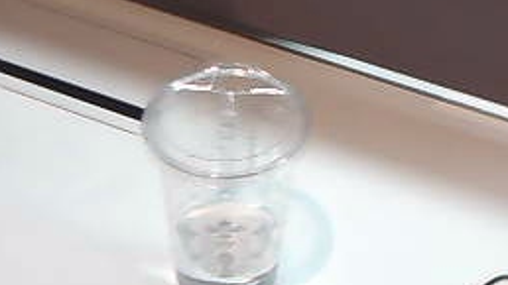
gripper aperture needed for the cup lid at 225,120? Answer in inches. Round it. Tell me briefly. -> In reality, the cup lid at 225,120 is 4 inches wide.
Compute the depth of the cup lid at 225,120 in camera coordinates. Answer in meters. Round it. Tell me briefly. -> Measured from the camera, the cup lid at 225,120 is 0.51 meters away.
